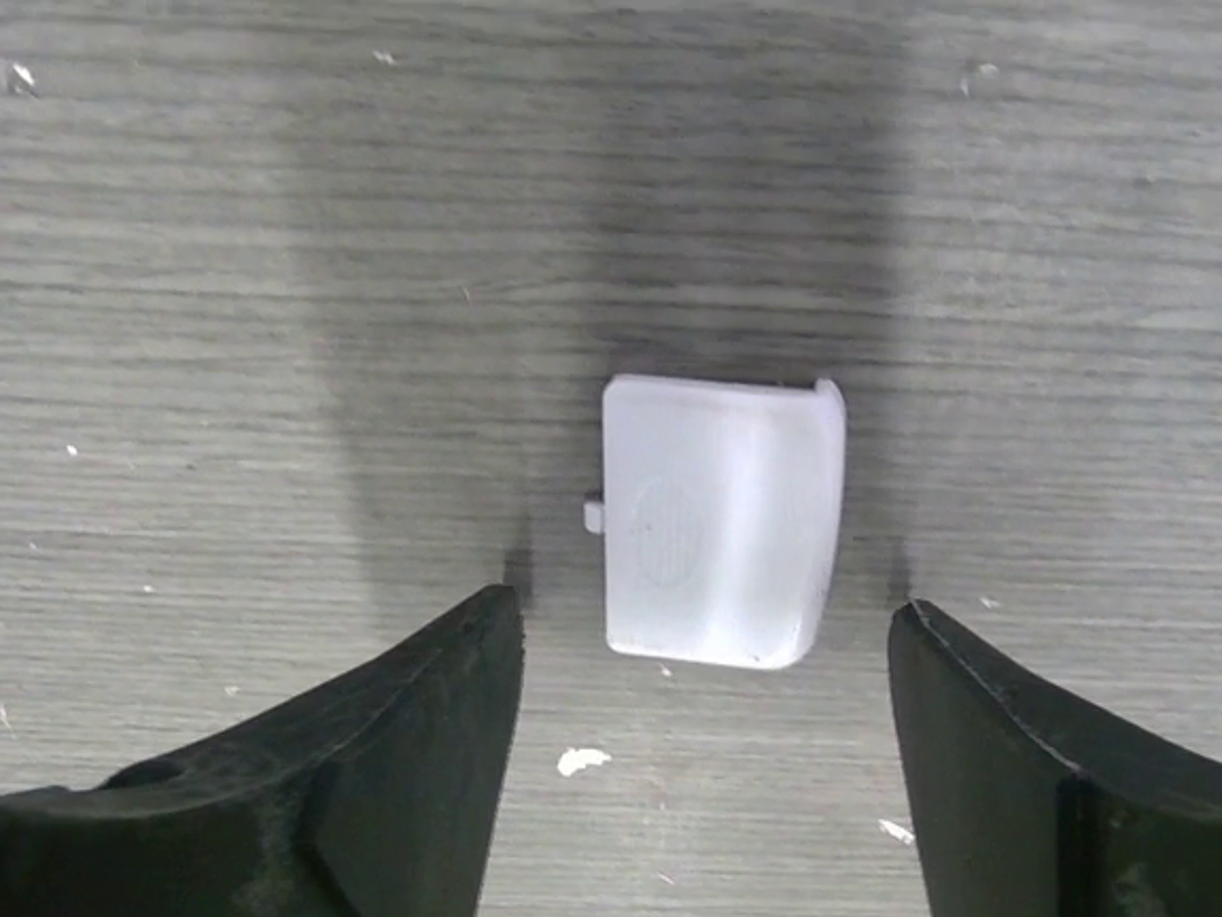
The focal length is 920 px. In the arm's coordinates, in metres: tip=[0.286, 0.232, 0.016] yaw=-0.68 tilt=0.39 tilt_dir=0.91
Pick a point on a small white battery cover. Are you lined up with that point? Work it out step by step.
Small white battery cover: at (720, 523)
Spot straight below the gripper: (703, 616)
Offset right in the image ≈ 0.003 m
Offset up in the image ≈ 0.018 m
Image right, in the arm's axes = (cos(yaw), sin(yaw)) = (cos(-0.68), sin(-0.68)) = (0.778, -0.629)
Image up, in the arm's axes = (-sin(yaw), cos(yaw)) = (0.629, 0.778)
Move = offset right × image right + offset up × image up = 0.003 × (0.778, -0.629) + 0.018 × (0.629, 0.778) = (0.014, 0.012) m
Target = tip + move = (0.286, 0.232) + (0.014, 0.012) = (0.300, 0.244) m
Distance to move = √(0.014² + 0.012²) = 0.018 m
Lined up (within 0.02 m)? 0.018 < 0.02, so yes
